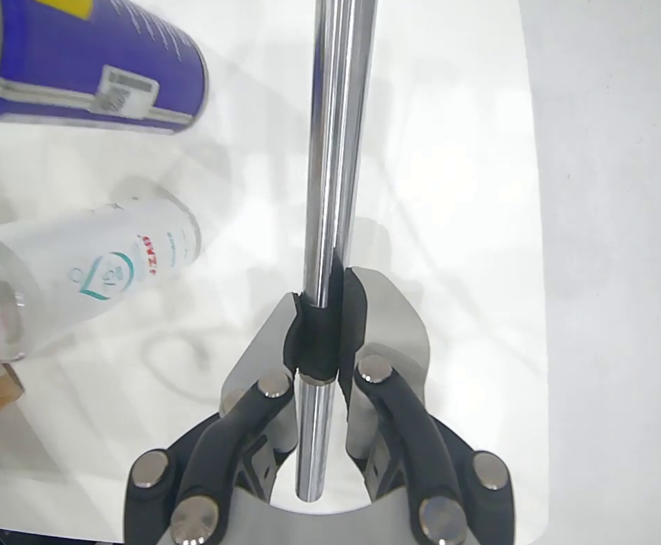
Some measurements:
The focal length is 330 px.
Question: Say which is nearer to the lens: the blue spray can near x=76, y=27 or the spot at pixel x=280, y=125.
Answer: The blue spray can near x=76, y=27 is closest.

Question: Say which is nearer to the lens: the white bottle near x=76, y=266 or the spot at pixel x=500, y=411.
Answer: The white bottle near x=76, y=266 is closest.

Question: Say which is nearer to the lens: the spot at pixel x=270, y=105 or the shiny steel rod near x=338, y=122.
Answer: The shiny steel rod near x=338, y=122 is closest.

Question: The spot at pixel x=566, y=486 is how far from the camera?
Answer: Its depth is about 0.883 meters.

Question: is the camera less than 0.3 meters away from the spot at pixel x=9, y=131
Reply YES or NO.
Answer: YES

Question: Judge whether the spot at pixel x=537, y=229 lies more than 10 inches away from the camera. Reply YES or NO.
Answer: NO

